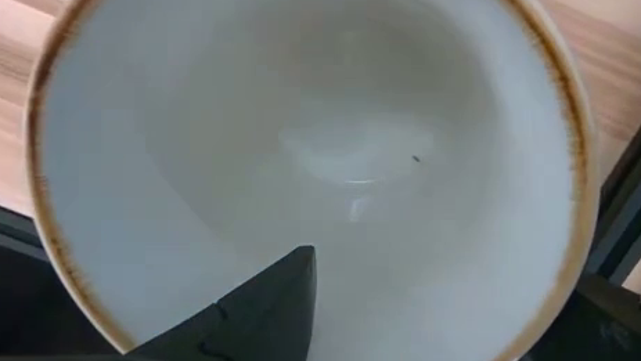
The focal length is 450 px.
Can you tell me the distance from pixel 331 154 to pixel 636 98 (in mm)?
122

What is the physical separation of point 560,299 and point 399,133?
8.8 centimetres

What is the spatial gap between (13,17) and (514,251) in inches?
8.49

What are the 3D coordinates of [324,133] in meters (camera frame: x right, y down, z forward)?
(0.002, -0.016, 0.156)

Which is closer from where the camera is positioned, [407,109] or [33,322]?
[407,109]

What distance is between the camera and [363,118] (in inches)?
6.07

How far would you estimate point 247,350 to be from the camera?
2.54 inches

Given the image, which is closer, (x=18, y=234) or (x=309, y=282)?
(x=309, y=282)

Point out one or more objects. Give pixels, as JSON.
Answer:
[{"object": "cream-white mug", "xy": [312, 152]}, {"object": "cream mug", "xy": [478, 154]}]

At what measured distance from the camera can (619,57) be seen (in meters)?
0.160

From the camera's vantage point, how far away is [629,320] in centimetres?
6.1

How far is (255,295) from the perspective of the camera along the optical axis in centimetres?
7.9

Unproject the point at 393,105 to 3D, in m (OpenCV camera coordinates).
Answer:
(0.025, -0.025, 0.150)

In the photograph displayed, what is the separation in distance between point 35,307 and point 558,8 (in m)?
0.290

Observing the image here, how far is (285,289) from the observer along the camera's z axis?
83 millimetres

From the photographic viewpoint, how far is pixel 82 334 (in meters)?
0.256

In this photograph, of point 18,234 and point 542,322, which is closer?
point 542,322

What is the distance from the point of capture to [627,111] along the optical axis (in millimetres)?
166
